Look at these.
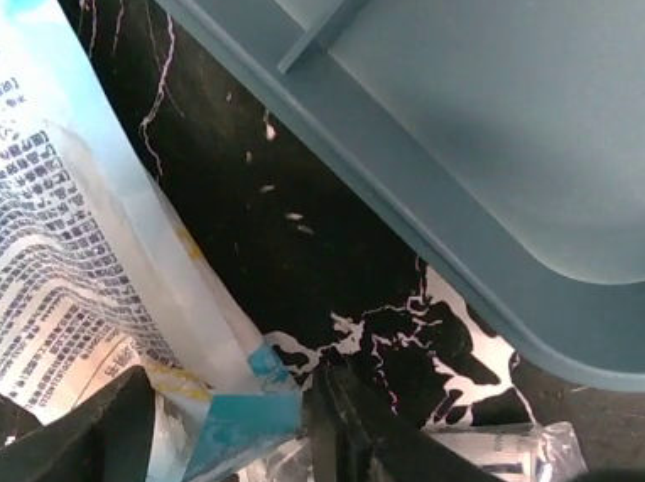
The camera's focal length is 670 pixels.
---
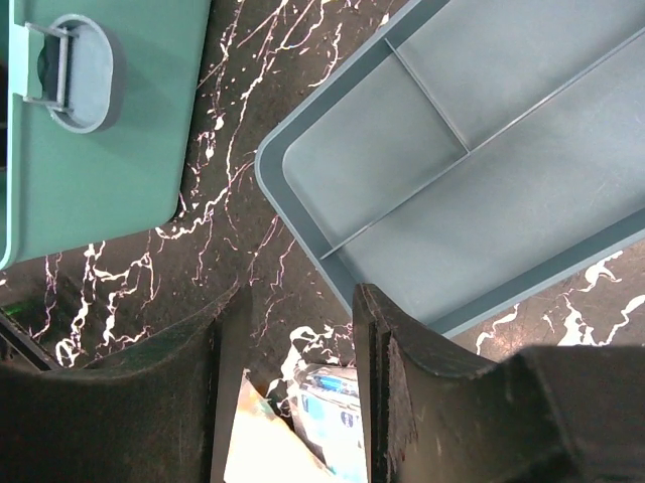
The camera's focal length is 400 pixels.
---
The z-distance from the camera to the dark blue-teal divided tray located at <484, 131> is 8.5 in.
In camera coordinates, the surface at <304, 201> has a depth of 10.3 in.
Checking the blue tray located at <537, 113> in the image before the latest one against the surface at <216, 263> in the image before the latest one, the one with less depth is the blue tray located at <537, 113> in the image before the latest one.
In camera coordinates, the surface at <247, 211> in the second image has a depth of 11.1 in.
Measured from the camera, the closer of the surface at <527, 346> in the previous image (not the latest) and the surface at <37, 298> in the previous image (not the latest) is the surface at <527, 346> in the previous image (not the latest).
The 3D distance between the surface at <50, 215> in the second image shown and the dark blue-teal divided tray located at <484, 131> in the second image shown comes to 9.2 in.
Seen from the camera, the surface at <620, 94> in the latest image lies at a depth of 7.5 in.
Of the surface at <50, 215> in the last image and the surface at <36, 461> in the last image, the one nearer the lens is the surface at <36, 461> in the last image.
